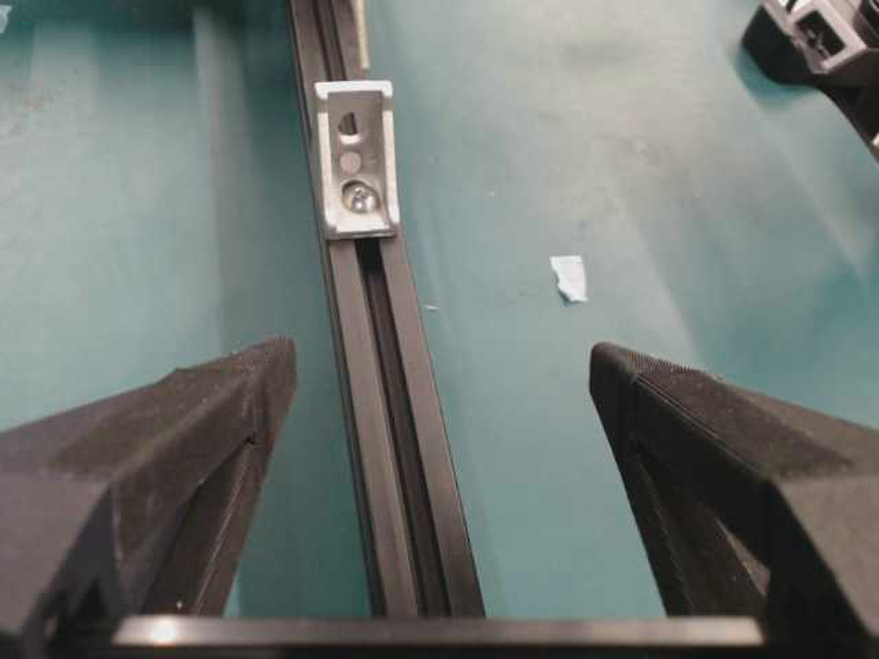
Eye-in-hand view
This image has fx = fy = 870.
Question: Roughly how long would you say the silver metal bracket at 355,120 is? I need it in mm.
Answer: approximately 38 mm

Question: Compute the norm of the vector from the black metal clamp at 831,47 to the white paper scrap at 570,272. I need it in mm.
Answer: approximately 170 mm

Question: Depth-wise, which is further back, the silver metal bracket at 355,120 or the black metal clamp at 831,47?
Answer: the black metal clamp

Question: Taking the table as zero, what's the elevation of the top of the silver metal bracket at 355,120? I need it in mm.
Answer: approximately 64 mm

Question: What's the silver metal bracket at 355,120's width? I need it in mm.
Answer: approximately 18 mm

